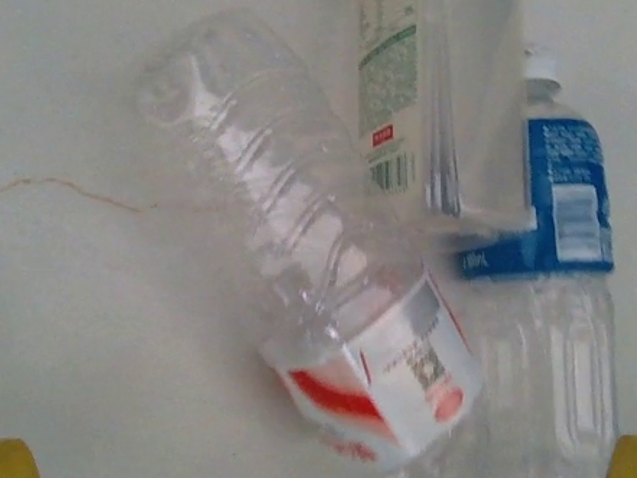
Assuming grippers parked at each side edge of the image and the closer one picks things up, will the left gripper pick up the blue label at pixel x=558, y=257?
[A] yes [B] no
[B] no
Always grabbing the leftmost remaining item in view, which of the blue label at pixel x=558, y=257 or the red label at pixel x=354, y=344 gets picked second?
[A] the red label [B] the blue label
[B] the blue label
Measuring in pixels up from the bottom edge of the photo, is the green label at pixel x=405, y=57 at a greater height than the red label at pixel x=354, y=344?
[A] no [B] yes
[B] yes
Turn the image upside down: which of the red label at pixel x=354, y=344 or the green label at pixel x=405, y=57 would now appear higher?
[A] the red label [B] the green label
[A] the red label
